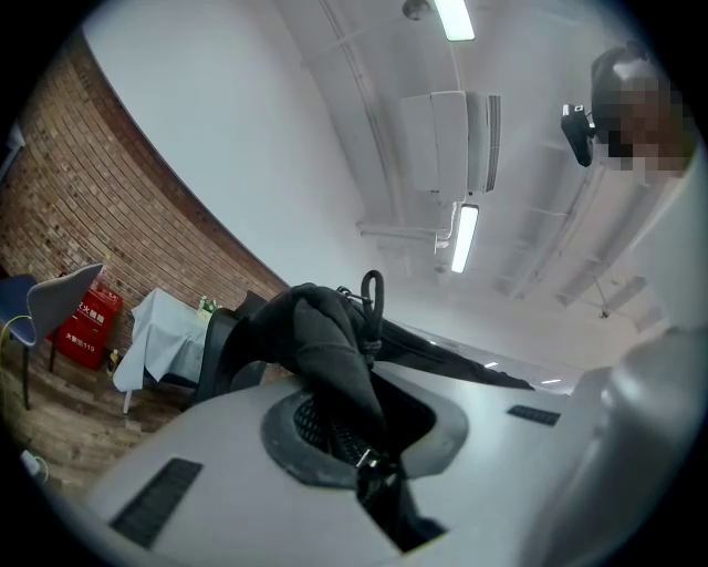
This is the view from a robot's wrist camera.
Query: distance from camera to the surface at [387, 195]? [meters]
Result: 2.0
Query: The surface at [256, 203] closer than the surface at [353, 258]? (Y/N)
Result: Y
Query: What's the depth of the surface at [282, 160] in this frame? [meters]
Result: 1.2
